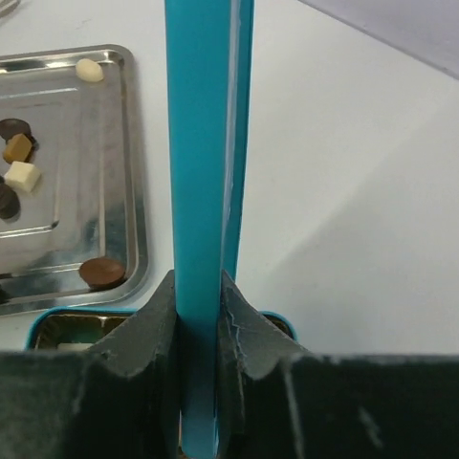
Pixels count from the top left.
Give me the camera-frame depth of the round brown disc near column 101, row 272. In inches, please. 13.7 inches
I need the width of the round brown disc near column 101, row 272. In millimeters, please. 37 millimeters
